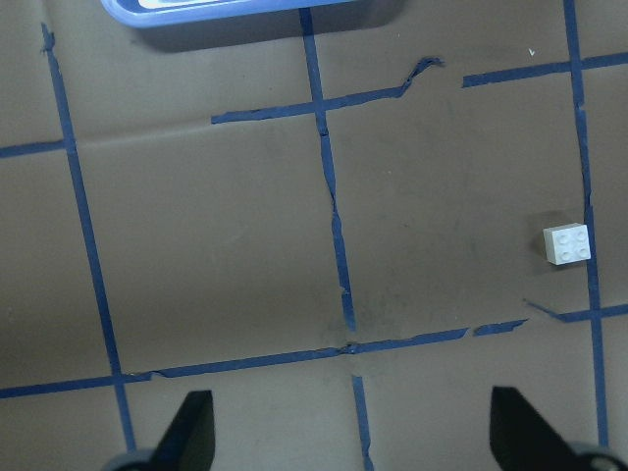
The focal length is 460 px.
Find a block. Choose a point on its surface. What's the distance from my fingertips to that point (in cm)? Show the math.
Where the fingertips would meet: pixel (349, 399), depth ≈ 16.0 cm
Block: pixel (565, 240), depth ≈ 41.4 cm
Ahead = object depth - fingertip depth = 41.4 - 16.0 = 25.4 cm
Right of the fingertips ≈ 21.5 cm
Down from the fingertips ≈ -5.3 cm
Distance = √(ahead² + right² + down²) = √(25.4² + 21.5² + (-5.3)²) = 33.7 cm
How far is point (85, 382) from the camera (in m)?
0.462
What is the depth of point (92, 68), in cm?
42.5
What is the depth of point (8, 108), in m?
0.431
